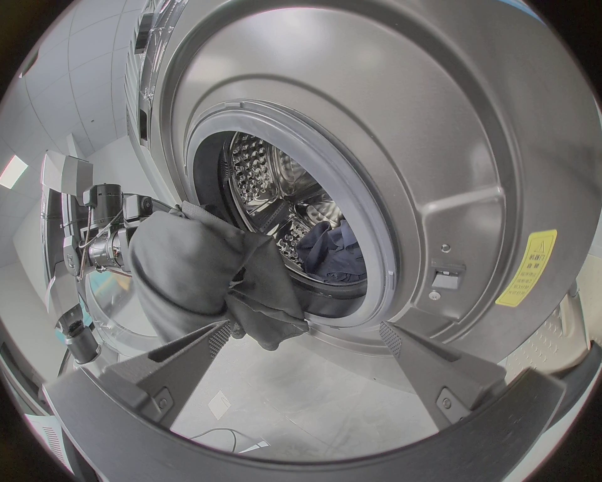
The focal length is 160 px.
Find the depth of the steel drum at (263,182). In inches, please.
19.9 inches, roughly.
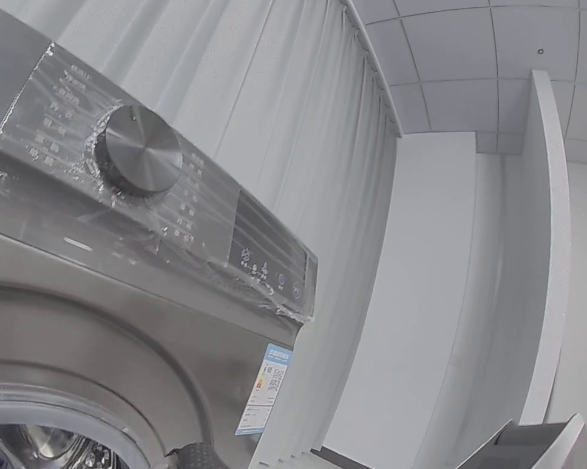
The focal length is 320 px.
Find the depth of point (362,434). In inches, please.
85.2 inches, roughly.
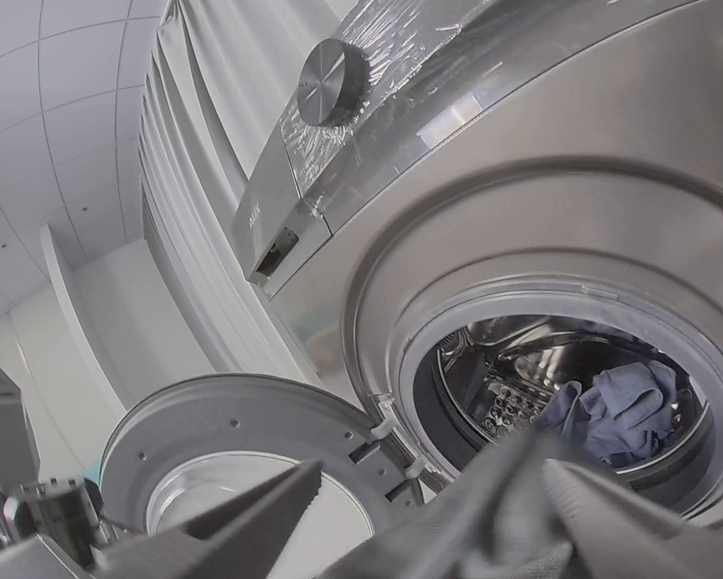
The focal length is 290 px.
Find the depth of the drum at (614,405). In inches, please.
10.4 inches, roughly.
